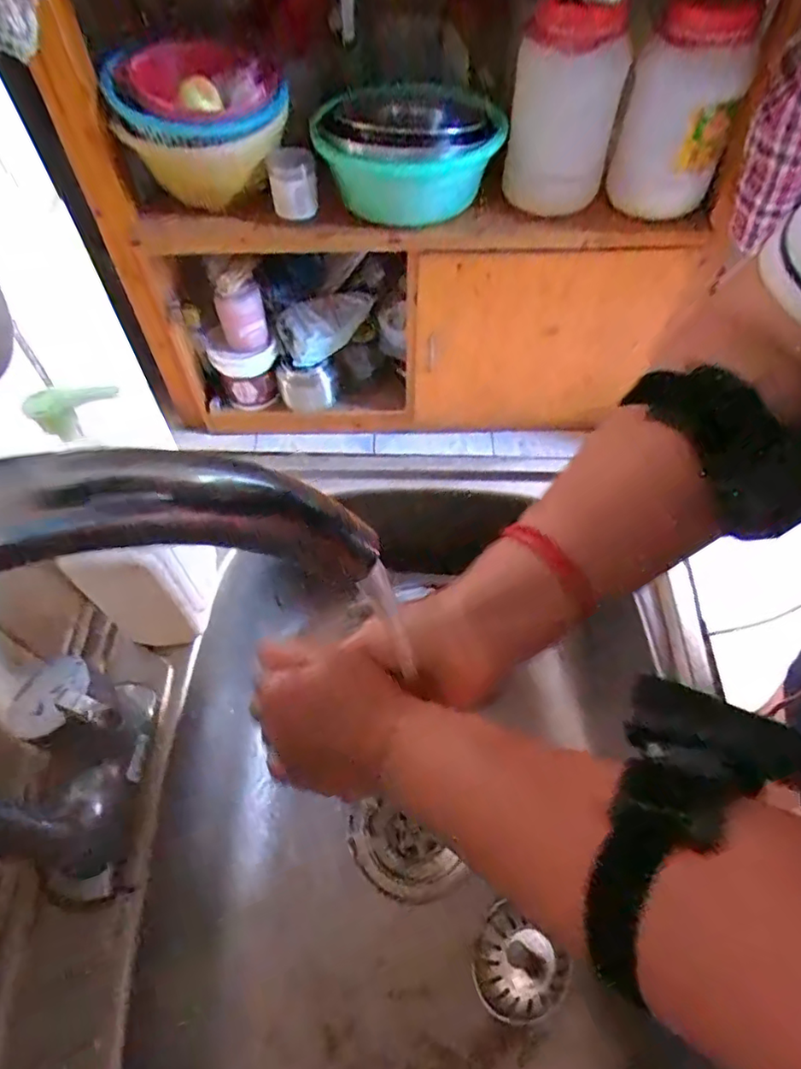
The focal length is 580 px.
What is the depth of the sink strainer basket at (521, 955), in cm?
41.9
